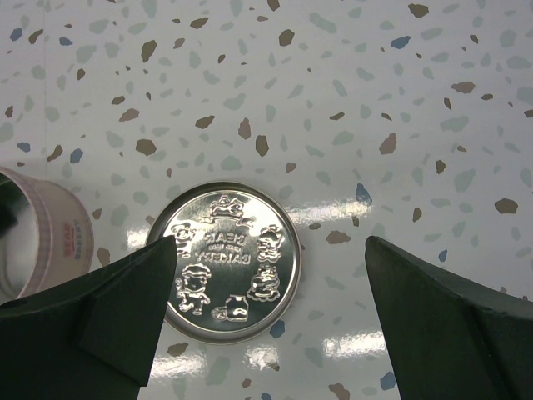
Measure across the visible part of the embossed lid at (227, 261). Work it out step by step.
True span ≈ 13.9 cm
Opposite edges: (208, 183), (247, 338)
Span in the image = √((247 - 208)² + (338 - 183)²) = 160 px
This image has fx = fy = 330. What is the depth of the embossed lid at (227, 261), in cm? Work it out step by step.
Depth = focal length × true span / span in the image = 330 × 13.9 / 160 = 28.7 cm
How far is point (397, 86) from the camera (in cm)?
30.5
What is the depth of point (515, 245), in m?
0.278
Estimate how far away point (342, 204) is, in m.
0.293
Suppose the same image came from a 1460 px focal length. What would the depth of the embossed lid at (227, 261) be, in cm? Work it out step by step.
Depth = focal length × true span / span in the image = 1460 × 13.9 / 160 = 126.8 cm
